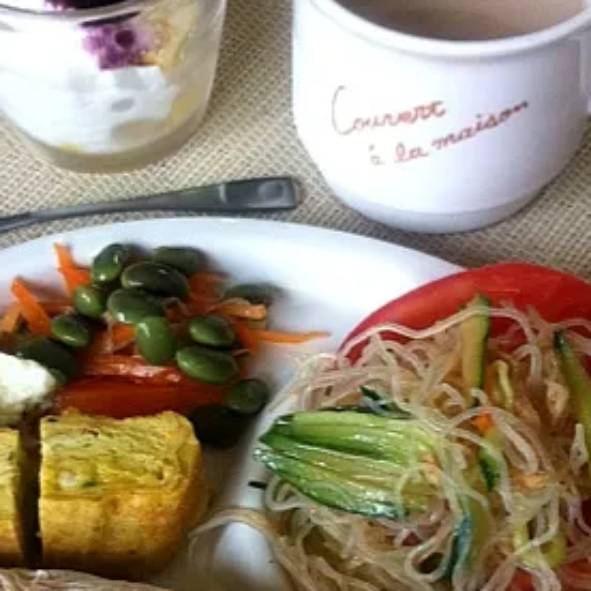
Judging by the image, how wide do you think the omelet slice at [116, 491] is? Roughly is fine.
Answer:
about 41 millimetres
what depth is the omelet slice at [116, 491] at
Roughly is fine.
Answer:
about 447 millimetres
